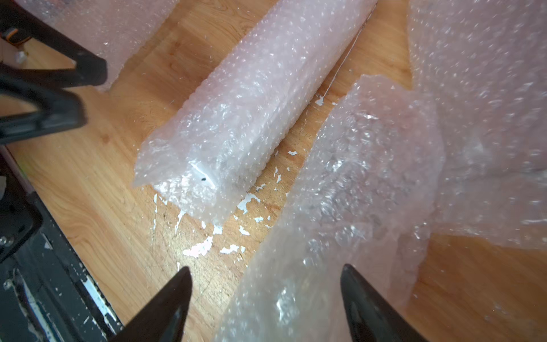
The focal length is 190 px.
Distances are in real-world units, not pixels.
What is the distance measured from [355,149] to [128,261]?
28.0 centimetres

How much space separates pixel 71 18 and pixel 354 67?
0.496m

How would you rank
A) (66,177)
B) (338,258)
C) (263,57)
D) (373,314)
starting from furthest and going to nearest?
(66,177), (263,57), (338,258), (373,314)

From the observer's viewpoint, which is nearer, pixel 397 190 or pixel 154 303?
pixel 154 303

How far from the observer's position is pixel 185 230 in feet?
0.770

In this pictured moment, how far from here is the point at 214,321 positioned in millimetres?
207

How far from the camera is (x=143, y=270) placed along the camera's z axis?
0.229 metres

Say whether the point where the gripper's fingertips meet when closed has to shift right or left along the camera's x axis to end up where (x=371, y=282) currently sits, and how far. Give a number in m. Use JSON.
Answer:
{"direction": "right", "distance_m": 0.069}

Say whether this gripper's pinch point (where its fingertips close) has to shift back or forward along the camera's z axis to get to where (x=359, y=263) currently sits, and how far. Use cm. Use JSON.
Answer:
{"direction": "forward", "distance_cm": 3.2}

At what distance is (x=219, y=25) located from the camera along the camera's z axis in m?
0.310

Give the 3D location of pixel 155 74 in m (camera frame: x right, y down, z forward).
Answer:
(-0.176, -0.135, 0.299)

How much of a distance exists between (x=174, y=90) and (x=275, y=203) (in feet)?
0.716

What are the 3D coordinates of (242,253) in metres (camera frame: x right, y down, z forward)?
(-0.029, 0.092, 0.221)

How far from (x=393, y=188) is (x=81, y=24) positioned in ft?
1.725

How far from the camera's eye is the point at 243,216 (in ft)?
0.758

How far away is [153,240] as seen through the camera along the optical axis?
0.237 metres

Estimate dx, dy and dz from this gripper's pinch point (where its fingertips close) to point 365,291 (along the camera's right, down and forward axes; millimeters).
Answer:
(38, -5, -19)

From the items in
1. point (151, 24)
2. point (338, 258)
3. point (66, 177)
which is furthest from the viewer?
point (151, 24)

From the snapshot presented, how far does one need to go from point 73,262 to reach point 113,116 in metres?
0.191

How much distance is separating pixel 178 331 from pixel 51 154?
360 millimetres

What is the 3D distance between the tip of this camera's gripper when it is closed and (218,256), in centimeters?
14.8

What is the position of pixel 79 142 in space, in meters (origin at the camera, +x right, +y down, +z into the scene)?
(-0.281, -0.035, 0.285)

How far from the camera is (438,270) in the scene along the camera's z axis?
196 millimetres

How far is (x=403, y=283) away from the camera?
0.643 feet

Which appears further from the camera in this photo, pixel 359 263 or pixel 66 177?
pixel 66 177

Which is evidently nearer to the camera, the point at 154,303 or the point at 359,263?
the point at 154,303

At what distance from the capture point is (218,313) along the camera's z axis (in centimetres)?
20.8
